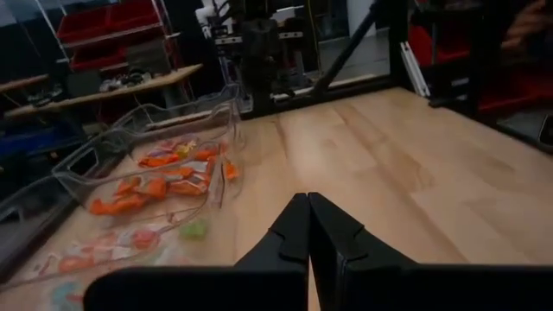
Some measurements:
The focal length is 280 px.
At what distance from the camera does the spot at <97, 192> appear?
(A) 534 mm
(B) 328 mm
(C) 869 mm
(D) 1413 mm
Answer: A
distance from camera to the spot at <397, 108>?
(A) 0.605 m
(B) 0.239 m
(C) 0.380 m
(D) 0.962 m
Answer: A
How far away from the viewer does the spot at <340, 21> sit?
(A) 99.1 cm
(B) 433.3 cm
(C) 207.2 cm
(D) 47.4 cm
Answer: B
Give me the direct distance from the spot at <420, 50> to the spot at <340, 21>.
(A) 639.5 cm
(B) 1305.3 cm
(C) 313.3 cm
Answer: C
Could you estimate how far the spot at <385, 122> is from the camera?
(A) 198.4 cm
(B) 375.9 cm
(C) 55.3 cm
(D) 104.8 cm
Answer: C
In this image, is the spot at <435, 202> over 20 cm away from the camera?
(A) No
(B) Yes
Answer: B
